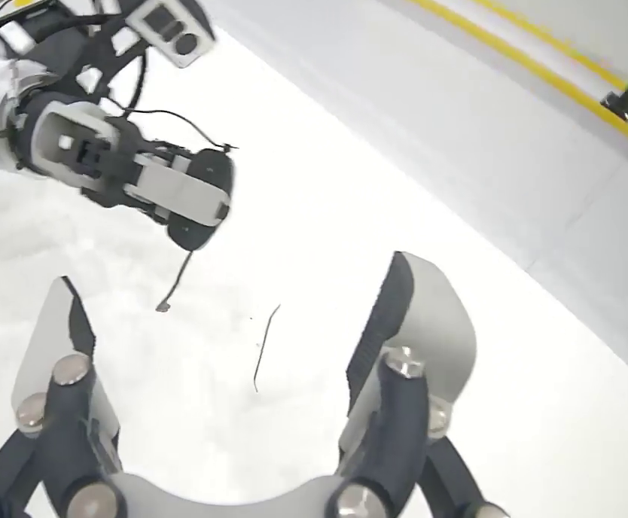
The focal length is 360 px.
Operator: which of the point at [342, 63] and the point at [72, 422] does the camera see from farther away
Robot: the point at [342, 63]
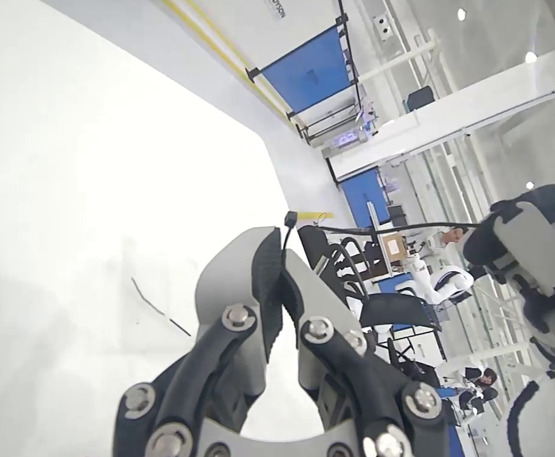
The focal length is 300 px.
Operator: which of the point at [294, 451] and the point at [336, 146] does the camera see from farther away
Robot: the point at [336, 146]
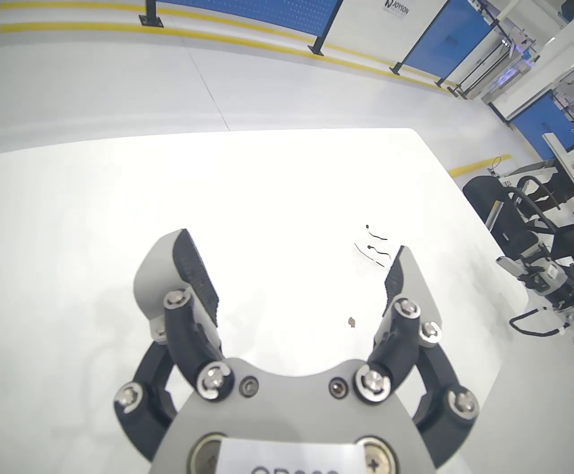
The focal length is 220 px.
Operator: which of the point at [467, 167] and the point at [111, 69] does the camera see from farther away
Robot: the point at [467, 167]
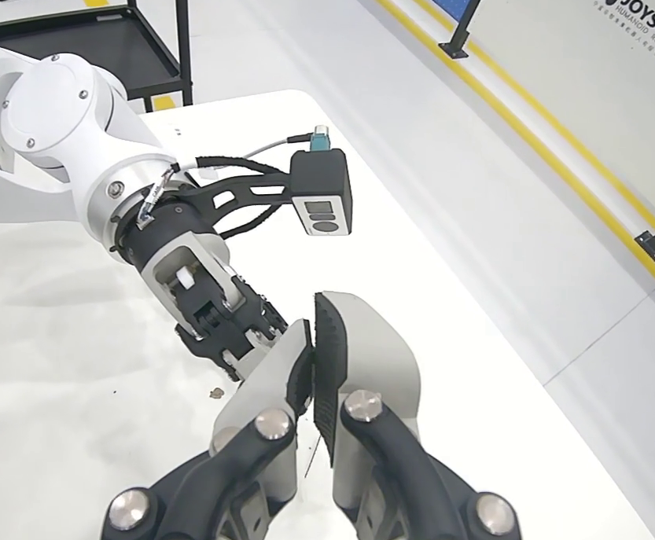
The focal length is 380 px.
Operator: which of the point at [75, 196] and the point at [525, 12] does the camera see from farther away
Robot: the point at [525, 12]
